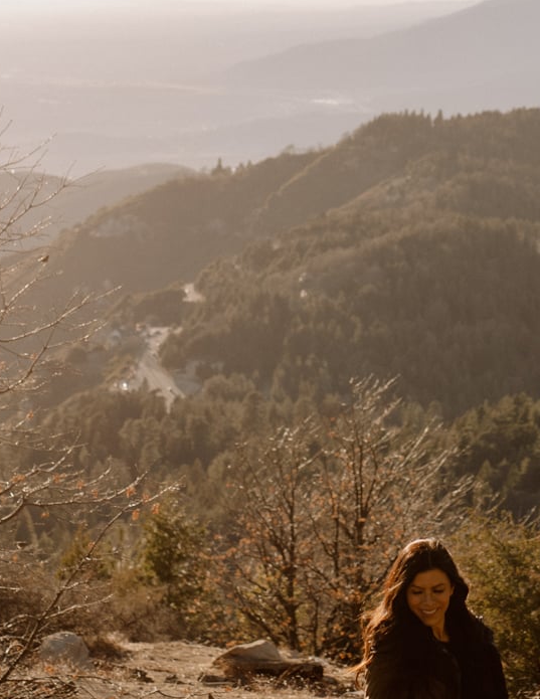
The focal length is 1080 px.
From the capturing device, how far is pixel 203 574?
25706 mm

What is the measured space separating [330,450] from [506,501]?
2082 inches

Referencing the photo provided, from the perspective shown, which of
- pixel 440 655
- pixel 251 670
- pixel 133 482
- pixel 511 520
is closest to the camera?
pixel 440 655

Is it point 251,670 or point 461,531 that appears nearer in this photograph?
point 251,670

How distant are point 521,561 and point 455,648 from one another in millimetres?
10550

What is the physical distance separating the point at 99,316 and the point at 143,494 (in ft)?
10.9

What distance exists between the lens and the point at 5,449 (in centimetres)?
1306

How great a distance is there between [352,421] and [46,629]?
9.96m

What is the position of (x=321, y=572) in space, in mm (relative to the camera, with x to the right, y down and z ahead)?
(1046, 4351, 21494)

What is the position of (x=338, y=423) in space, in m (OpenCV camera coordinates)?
(1.48, 1.57, 23.05)

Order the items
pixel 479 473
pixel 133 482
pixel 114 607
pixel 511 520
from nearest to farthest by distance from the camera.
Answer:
pixel 133 482
pixel 511 520
pixel 114 607
pixel 479 473

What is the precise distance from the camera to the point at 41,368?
12.8m

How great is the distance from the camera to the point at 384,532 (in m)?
21.9

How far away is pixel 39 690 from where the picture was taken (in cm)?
998

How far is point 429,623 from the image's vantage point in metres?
4.63

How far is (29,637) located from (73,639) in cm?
344

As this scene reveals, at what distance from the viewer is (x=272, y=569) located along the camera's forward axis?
2168 cm

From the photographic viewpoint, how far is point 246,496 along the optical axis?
2470 centimetres

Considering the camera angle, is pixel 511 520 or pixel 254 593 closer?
pixel 511 520

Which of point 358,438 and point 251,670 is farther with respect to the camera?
point 358,438

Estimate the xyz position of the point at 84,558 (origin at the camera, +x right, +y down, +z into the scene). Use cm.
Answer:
(-139, 159, 861)

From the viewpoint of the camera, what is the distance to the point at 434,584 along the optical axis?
15.1 feet

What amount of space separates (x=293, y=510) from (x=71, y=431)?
5.81 m
